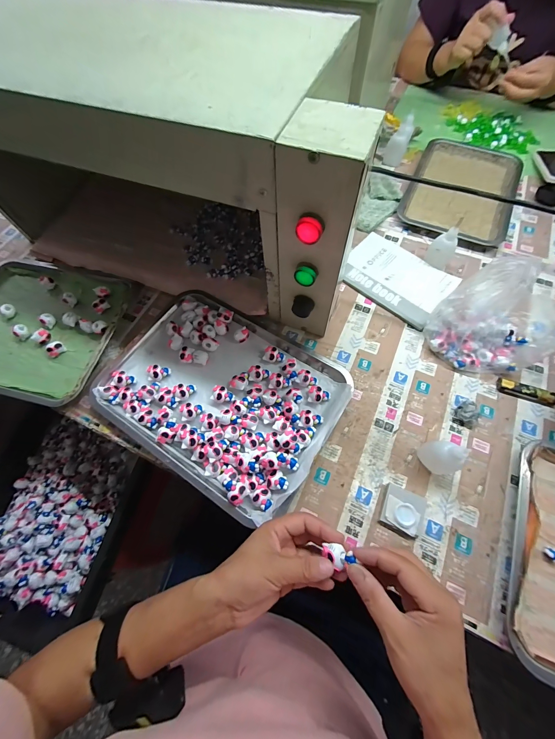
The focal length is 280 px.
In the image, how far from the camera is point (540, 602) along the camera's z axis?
0.321m

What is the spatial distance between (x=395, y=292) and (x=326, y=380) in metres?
0.223

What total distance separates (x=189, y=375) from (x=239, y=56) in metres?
0.401

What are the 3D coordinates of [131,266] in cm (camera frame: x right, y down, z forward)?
(-27.1, -19.1, 51.7)

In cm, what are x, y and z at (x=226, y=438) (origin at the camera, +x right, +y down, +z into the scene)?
(-7.1, 9.6, 38.9)

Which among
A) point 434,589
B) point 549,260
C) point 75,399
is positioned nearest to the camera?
point 434,589

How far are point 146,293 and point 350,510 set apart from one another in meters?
0.503

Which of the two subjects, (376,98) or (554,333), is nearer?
(554,333)

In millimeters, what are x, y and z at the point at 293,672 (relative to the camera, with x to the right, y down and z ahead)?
(18, 340, 312)

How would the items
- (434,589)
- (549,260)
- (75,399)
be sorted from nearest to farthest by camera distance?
1. (434,589)
2. (75,399)
3. (549,260)

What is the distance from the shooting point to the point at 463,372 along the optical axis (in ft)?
1.478

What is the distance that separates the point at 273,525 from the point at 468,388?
0.361m

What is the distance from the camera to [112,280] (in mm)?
530

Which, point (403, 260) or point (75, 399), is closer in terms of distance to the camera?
point (75, 399)

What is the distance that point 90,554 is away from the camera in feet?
1.748

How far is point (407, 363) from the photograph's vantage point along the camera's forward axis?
457 millimetres

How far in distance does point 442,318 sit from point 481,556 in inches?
13.14

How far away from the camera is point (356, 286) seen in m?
0.514

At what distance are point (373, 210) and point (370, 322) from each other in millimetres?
269

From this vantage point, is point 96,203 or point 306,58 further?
point 96,203

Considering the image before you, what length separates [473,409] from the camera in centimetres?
40.9

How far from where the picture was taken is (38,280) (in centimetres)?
54.2

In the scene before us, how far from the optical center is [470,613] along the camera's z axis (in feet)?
1.062
